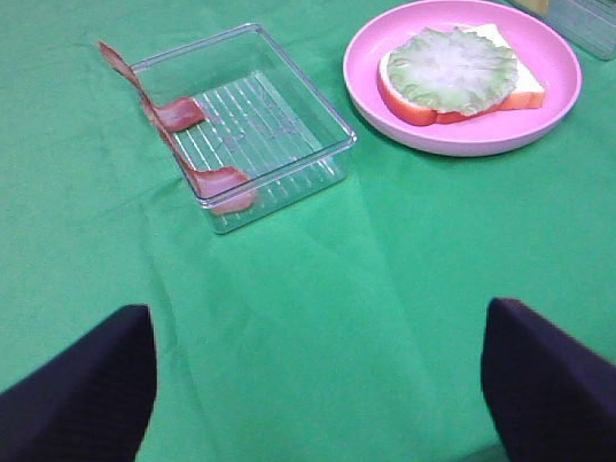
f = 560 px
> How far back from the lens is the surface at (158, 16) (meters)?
About 0.642 m
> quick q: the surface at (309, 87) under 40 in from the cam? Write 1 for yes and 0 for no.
1
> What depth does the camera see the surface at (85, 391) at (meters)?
About 0.090 m
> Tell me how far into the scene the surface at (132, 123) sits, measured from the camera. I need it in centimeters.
About 53.5 cm
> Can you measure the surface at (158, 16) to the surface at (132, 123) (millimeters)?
About 180 mm
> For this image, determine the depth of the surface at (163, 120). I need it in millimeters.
About 527 mm
